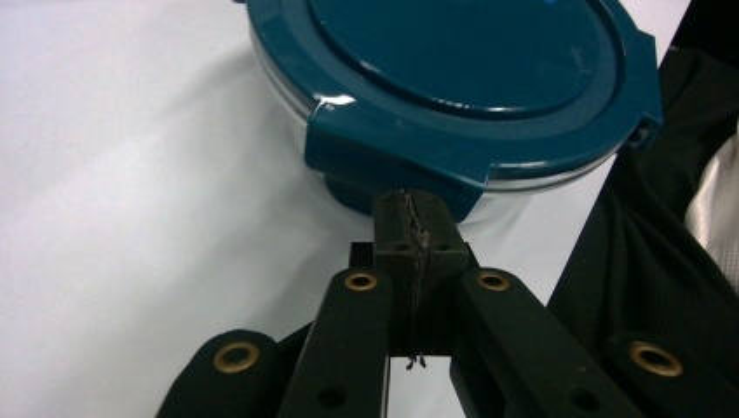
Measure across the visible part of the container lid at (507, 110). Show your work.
Physical size: about 12.0 cm
Endpoints: (293, 110), (661, 110)
Size in pixels = 661 - 293 = 368 px
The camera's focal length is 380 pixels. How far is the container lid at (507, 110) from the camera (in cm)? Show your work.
Distance from the camera = focal length * physical size / size in pixels = 380 * 12.0 / 368 = 12.4 cm
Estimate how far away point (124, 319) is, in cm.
13.1
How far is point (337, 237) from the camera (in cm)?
15.9
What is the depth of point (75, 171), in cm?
15.5
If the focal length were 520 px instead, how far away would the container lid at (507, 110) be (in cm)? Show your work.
Distance from the camera = focal length * physical size / size in pixels = 520 * 12.0 / 368 = 17.0 cm
